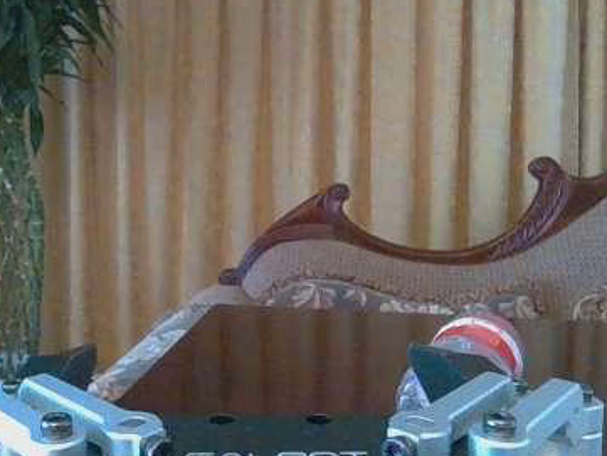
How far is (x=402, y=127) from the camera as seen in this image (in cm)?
238.8

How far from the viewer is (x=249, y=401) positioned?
1.595ft

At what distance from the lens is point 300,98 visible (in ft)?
7.926

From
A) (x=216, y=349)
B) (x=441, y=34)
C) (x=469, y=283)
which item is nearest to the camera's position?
(x=216, y=349)

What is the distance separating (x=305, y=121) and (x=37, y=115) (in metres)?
0.939

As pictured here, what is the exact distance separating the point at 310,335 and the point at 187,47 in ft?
6.517

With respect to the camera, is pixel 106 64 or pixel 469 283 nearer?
pixel 469 283

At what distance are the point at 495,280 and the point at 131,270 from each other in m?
1.361

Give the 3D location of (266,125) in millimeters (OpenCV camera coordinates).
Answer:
(-141, -382, 2452)

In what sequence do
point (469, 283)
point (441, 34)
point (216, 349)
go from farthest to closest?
point (441, 34) → point (469, 283) → point (216, 349)

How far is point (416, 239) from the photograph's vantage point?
95.92 inches

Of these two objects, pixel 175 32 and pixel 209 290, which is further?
pixel 175 32

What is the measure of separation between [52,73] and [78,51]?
1.970 ft

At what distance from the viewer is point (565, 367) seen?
1.926ft

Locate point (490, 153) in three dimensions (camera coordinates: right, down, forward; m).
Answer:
(0.635, -0.257, 2.364)

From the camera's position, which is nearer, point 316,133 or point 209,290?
point 209,290

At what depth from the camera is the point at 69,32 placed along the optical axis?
7.450ft

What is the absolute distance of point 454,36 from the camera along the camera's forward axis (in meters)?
2.343

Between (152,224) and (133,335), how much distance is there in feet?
1.416

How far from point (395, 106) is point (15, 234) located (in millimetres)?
1359

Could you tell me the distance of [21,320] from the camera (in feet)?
6.545

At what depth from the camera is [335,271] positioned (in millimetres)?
1758

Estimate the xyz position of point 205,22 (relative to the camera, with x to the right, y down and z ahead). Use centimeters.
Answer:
(-36.3, -76.5, 241.4)
